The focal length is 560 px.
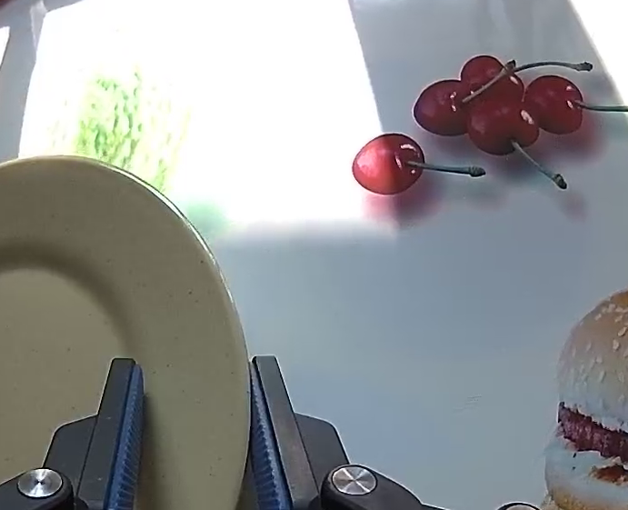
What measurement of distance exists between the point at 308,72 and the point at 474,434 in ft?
0.359

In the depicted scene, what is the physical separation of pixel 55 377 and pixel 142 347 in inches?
1.15

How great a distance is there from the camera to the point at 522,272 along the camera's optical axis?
130 millimetres

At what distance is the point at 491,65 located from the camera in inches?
5.91

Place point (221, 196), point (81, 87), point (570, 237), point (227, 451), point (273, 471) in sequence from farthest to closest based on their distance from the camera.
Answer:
point (81, 87) → point (221, 196) → point (570, 237) → point (227, 451) → point (273, 471)

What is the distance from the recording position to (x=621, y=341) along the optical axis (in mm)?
119

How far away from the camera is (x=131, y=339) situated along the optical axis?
130 millimetres

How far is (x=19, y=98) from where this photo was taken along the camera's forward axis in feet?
0.597

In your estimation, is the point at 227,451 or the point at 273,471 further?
the point at 227,451

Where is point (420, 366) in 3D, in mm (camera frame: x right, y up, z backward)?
(25, -26, -127)

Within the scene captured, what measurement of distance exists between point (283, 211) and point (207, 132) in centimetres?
3.6

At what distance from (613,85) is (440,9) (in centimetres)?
5.8

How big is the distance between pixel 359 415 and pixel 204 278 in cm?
4.8

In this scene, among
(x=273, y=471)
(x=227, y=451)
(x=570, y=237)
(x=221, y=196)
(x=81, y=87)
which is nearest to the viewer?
(x=273, y=471)

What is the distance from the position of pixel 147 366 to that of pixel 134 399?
21mm

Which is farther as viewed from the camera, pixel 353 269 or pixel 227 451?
pixel 353 269

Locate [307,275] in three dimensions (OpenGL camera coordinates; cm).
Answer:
(-0.2, -0.5, -13.9)

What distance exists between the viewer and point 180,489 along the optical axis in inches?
4.27

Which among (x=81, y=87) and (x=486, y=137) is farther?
(x=81, y=87)

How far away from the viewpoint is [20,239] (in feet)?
0.471

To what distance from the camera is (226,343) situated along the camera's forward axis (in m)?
0.117

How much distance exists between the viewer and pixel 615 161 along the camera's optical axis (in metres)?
0.134

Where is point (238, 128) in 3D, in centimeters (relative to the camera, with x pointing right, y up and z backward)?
(-2.1, 3.6, -15.8)
